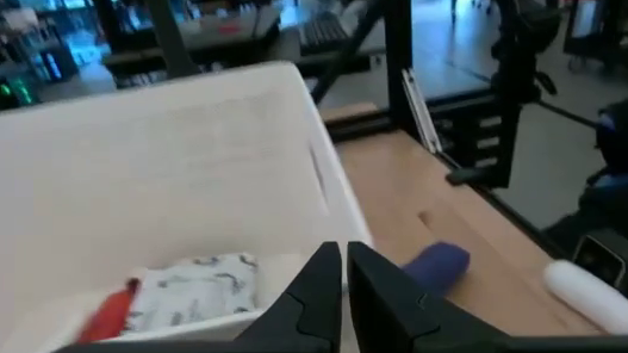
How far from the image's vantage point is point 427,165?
590 millimetres

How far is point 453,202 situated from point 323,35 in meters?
0.72

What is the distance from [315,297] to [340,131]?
638mm

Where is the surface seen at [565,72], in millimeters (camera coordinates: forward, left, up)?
(3077, -1971, 816)

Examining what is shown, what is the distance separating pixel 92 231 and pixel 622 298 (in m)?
0.47

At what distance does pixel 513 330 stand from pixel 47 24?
5561mm

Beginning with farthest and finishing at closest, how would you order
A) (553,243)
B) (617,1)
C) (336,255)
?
(617,1), (553,243), (336,255)

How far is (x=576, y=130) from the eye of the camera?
88.01 inches

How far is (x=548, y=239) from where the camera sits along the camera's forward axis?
1.360 ft

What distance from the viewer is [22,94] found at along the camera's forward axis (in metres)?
3.97

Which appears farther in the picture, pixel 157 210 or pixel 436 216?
pixel 436 216

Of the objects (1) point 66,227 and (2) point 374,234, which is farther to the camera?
(2) point 374,234

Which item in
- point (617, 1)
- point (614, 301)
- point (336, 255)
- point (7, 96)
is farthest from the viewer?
point (7, 96)

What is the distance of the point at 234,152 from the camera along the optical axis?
34.4 centimetres

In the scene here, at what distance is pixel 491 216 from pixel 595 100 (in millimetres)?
2699

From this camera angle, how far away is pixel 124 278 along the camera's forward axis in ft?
1.27

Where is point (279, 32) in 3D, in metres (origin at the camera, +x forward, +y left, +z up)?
(1.155, 0.104, 0.427)

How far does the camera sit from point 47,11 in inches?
172.94

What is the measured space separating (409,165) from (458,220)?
150 mm

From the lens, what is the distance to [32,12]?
4295mm

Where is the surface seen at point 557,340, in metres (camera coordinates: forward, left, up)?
(0.036, -0.022, -0.015)

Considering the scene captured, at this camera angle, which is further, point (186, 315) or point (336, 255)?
point (186, 315)

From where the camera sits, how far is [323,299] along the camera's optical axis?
0.07 meters
